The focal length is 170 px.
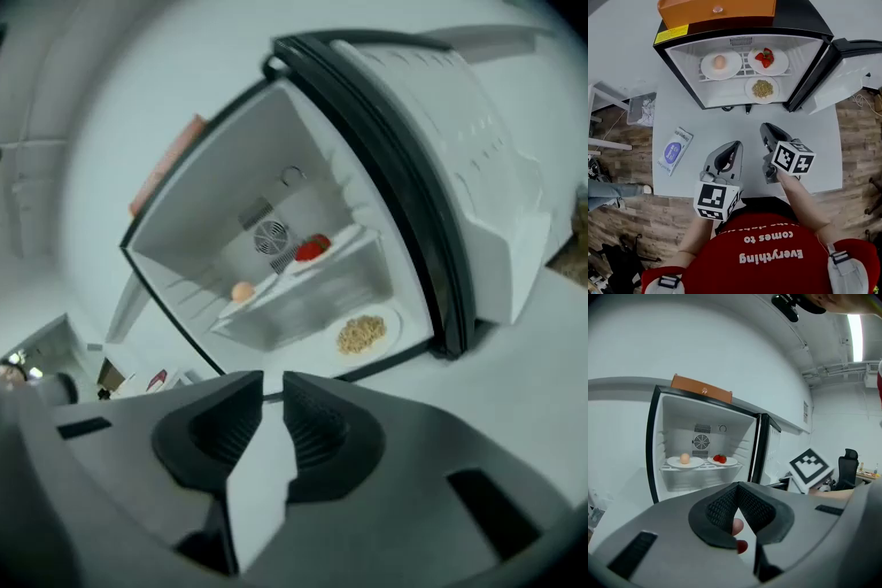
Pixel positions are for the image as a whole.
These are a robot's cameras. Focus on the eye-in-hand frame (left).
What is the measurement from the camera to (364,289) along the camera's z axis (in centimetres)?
43.4

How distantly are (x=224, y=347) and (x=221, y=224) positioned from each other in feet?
1.023

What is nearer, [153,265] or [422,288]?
[422,288]

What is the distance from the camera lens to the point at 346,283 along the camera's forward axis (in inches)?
17.40

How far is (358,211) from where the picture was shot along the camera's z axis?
255 mm

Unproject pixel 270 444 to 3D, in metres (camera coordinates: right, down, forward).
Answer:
(-0.040, 0.311, 0.293)

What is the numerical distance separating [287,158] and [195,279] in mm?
347

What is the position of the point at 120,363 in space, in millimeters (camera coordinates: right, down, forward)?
(-2566, 1086, 1752)

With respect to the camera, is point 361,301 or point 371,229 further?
point 361,301

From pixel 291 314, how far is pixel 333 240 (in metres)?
0.261

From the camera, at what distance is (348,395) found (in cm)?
7.2

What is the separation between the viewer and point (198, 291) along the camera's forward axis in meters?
0.357

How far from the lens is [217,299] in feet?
1.318

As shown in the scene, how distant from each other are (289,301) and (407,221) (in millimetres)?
356

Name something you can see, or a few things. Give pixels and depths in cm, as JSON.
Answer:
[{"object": "grains", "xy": [361, 333], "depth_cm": 32.4}]

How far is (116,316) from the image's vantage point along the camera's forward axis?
1148 mm

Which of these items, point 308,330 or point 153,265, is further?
point 308,330

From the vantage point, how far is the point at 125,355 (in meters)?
1.584
